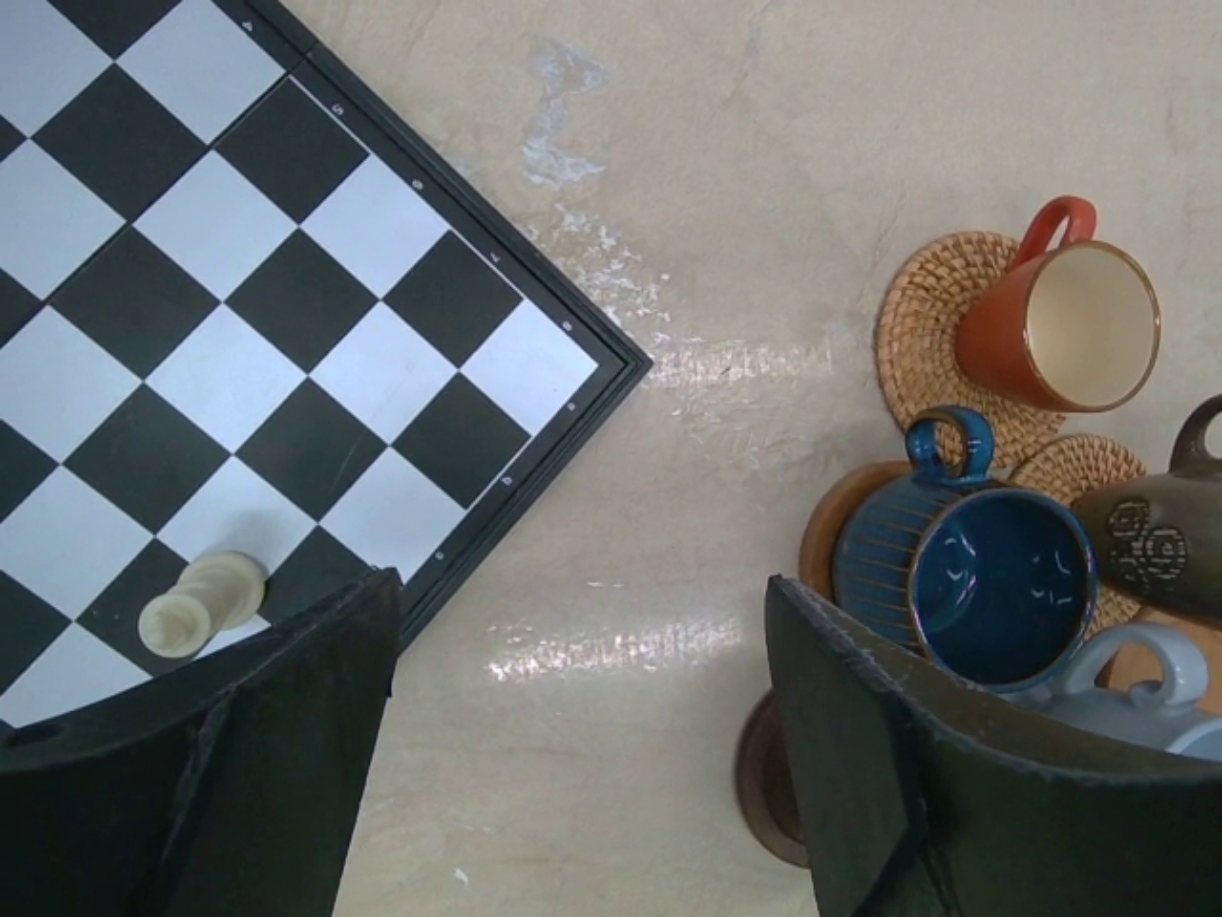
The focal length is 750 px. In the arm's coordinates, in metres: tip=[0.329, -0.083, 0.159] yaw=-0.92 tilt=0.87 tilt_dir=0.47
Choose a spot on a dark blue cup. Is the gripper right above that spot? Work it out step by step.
Dark blue cup: pixel (961, 564)
Spot straight below the gripper: (516, 531)
Error right in the picture ≈ 0.188 m
Error up in the picture ≈ -0.015 m
Picture right, in the arm's axes = (cos(yaw), sin(yaw)) = (cos(-0.92), sin(-0.92)) = (0.606, -0.796)
Picture up, in the arm's axes = (-sin(yaw), cos(yaw)) = (0.796, 0.606)
Move = error right · picture right + error up · picture up = 0.188 · (0.606, -0.796) + (-0.015) · (0.796, 0.606) = (0.102, -0.159) m
Goal = tip + move = (0.329, -0.083) + (0.102, -0.159) = (0.431, -0.242) m
Length of the move = √(0.102² + (-0.159)²) = 0.189 m
Lined up (within 0.02 m)? 0.189 ≥ 0.02, so no
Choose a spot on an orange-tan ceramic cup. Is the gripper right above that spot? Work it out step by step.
Orange-tan ceramic cup: pixel (1062, 335)
Spot straight below the gripper: (516, 531)
Error right in the picture ≈ 0.195 m
Error up in the picture ≈ 0.075 m
Picture right, in the arm's axes = (cos(yaw), sin(yaw)) = (cos(-0.92), sin(-0.92)) = (0.606, -0.796)
Picture up, in the arm's axes = (-sin(yaw), cos(yaw)) = (0.796, 0.606)
Move = error right · picture right + error up · picture up = 0.195 · (0.606, -0.796) + 0.075 · (0.796, 0.606) = (0.178, -0.110) m
Goal = tip + move = (0.329, -0.083) + (0.178, -0.110) = (0.507, -0.193) m
Length of the move = √(0.178² + (-0.110)²) = 0.209 m
Lined up (within 0.02 m)? 0.209 ≥ 0.02, so no
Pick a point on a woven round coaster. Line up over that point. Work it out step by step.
Woven round coaster: pixel (944, 277)
Spot straight below the gripper: (516, 531)
Error right in the picture ≈ 0.184 m
Error up in the picture ≈ 0.110 m
Picture right, in the arm's axes = (cos(yaw), sin(yaw)) = (cos(-0.92), sin(-0.92)) = (0.606, -0.796)
Picture up, in the arm's axes = (-sin(yaw), cos(yaw)) = (0.796, 0.606)
Move = error right · picture right + error up · picture up = 0.184 · (0.606, -0.796) + 0.110 · (0.796, 0.606) = (0.199, -0.080) m
Goal = tip + move = (0.329, -0.083) + (0.199, -0.080) = (0.528, -0.163) m
Length of the move = √(0.199² + (-0.080)²) = 0.214 m
Already lined up (within 0.02 m)? 0.214 ≥ 0.02, so no
